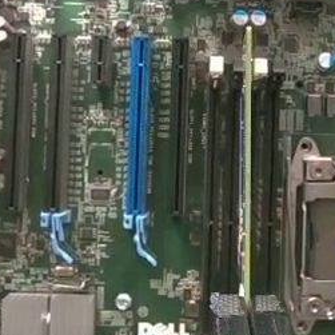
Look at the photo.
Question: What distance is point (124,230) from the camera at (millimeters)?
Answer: 281 millimeters.

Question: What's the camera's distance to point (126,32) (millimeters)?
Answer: 275 millimeters.

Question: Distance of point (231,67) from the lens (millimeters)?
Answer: 268 millimeters.

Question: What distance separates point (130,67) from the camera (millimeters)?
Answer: 276 millimeters.

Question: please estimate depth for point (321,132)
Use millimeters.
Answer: 273 millimeters.

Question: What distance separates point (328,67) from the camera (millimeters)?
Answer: 265 millimeters.

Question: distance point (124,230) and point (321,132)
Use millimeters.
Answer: 115 millimeters.

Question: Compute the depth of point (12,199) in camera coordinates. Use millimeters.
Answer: 274 millimeters.

